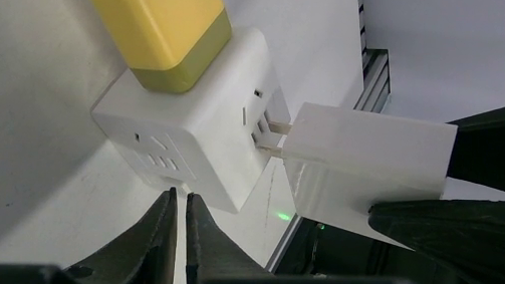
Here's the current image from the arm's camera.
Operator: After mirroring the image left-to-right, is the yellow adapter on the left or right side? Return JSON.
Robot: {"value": "right"}
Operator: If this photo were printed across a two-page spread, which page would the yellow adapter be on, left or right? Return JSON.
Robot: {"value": "left"}
